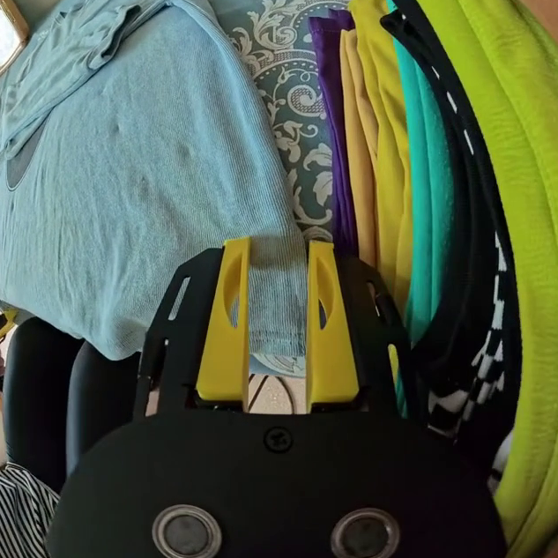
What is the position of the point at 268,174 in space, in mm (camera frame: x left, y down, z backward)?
(10, -94, -210)

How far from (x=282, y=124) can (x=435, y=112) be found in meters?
0.159

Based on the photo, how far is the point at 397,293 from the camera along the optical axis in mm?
149

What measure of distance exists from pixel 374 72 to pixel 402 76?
0.049 metres

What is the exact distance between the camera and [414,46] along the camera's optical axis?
0.268 feet

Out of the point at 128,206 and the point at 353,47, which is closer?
the point at 353,47

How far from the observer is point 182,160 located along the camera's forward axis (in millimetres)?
235

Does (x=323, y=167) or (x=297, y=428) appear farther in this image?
(x=323, y=167)

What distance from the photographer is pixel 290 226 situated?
0.700 feet

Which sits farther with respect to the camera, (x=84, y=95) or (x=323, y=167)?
(x=84, y=95)

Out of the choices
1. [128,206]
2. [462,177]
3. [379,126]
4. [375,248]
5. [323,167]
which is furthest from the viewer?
[128,206]

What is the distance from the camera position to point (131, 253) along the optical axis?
0.837ft

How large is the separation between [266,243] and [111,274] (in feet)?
0.651

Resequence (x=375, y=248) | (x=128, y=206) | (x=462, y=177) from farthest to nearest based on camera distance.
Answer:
(x=128, y=206), (x=375, y=248), (x=462, y=177)

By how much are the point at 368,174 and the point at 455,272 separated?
11.6cm

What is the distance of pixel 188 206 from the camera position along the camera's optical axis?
23.8 cm

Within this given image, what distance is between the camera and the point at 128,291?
0.830 ft

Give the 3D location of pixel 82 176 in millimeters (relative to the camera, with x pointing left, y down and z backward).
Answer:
(288, -139, -271)

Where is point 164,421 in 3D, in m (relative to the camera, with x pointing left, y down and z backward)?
(0.027, 0.034, -0.050)

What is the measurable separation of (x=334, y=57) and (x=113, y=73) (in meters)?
0.345

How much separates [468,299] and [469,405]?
4.8 centimetres

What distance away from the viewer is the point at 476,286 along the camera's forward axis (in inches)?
3.21

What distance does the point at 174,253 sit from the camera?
24.3 cm
